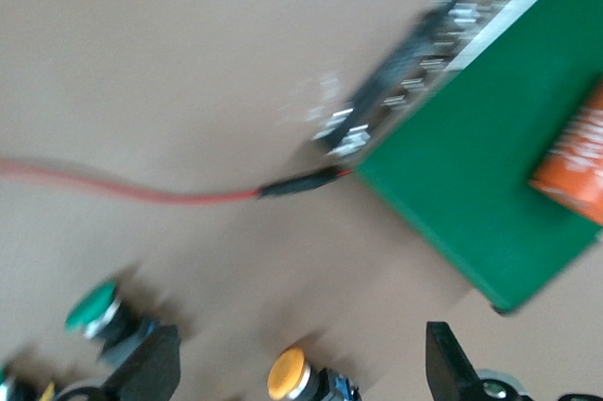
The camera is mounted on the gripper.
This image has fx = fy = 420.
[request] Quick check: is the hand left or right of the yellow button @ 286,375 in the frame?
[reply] right
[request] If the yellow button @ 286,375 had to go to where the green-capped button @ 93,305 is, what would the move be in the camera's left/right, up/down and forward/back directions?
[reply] left 13.1 cm / up 6.4 cm / back 3.2 cm
